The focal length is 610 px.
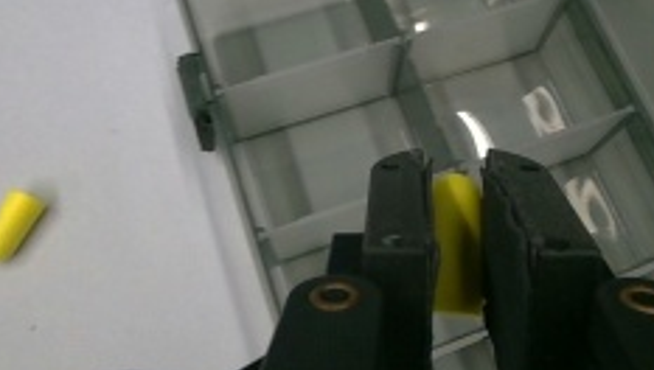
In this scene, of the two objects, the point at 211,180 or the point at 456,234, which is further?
the point at 211,180

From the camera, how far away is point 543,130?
0.229m

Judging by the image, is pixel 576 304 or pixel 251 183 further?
pixel 251 183

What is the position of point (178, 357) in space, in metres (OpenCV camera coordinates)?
(-0.049, 0.057, 0.212)

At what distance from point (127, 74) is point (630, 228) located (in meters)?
0.200

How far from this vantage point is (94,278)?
0.726 ft

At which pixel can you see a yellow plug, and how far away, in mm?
(453, 228), 86 mm

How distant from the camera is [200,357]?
0.694 ft

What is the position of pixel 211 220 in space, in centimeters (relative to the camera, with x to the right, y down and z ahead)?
(-4.0, 1.2, 22.5)

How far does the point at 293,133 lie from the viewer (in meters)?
0.233

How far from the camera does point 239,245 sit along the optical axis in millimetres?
222

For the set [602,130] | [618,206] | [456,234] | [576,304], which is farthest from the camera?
[618,206]

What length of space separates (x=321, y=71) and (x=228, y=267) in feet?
0.250

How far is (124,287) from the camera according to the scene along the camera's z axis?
0.721 feet

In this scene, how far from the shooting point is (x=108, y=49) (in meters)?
0.248

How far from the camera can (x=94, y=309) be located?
0.218m

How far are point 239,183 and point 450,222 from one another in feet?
0.353

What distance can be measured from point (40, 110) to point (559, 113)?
0.199 m
